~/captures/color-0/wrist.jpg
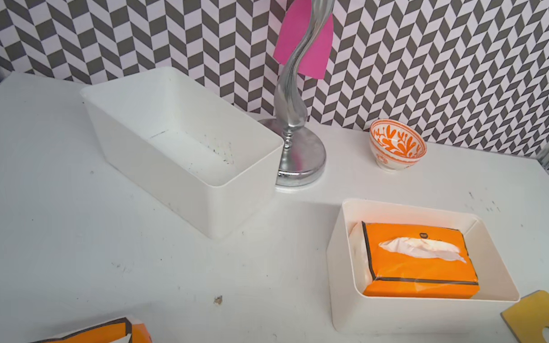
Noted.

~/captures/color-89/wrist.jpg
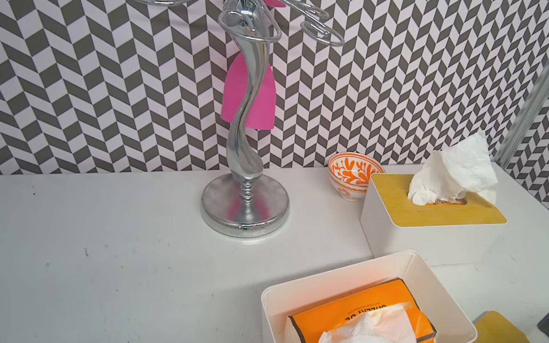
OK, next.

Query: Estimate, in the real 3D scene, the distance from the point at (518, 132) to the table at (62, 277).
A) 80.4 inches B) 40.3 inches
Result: B
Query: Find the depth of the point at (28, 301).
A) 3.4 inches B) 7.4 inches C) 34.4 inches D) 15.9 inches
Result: D
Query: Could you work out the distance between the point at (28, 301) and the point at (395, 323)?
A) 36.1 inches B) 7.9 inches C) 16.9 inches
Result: C
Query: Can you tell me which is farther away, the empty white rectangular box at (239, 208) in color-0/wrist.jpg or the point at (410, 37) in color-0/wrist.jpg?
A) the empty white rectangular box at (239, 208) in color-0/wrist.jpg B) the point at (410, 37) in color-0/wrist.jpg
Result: B
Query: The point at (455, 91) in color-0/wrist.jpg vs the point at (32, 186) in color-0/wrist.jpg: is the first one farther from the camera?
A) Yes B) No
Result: A
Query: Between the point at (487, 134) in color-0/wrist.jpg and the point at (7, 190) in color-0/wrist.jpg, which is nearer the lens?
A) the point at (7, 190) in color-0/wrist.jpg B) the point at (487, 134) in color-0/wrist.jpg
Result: A
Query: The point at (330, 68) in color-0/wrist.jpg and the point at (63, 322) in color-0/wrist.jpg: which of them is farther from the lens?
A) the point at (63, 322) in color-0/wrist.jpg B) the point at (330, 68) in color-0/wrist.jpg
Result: B
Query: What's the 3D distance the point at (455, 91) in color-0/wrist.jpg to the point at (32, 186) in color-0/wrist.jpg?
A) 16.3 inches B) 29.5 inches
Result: B
